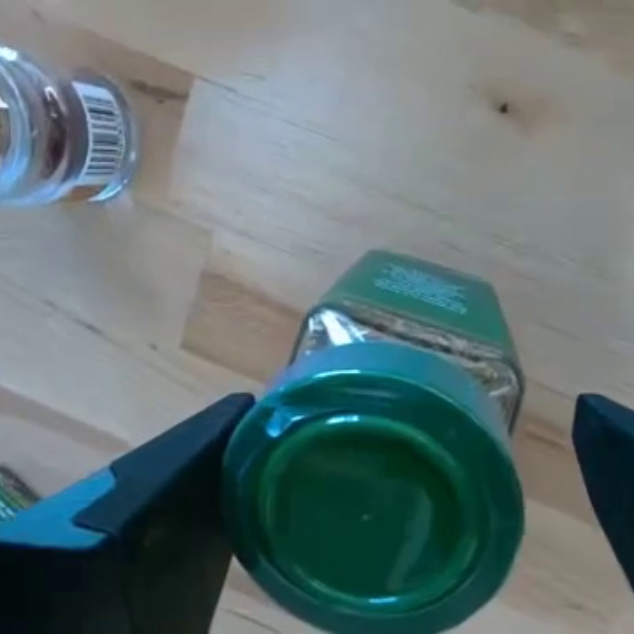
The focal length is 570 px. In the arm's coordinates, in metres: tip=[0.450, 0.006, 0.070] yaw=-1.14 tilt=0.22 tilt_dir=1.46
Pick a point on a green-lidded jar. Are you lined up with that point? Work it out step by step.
Green-lidded jar: at (381, 485)
Going straight down, the gripper lands at: (419, 414)
Error right in the picture ≈ -0.002 m
Error up in the picture ≈ 0.003 m
Picture right, in the arm's axes = (cos(yaw), sin(yaw)) = (cos(-1.14), sin(-1.14)) = (0.418, -0.909)
Picture up, in the arm's axes = (-sin(yaw), cos(yaw)) = (0.909, 0.418)
Move = error right × picture right + error up × picture up = -0.002 × (0.418, -0.909) + 0.003 × (0.909, 0.418) = (0.002, 0.003) m
Goal = tip + move = (0.450, 0.006) + (0.002, 0.003) = (0.452, 0.009) m
Length of the move = √(0.002² + 0.003²) = 0.004 m
Lined up (within 0.02 m)? 0.004 < 0.02, so yes
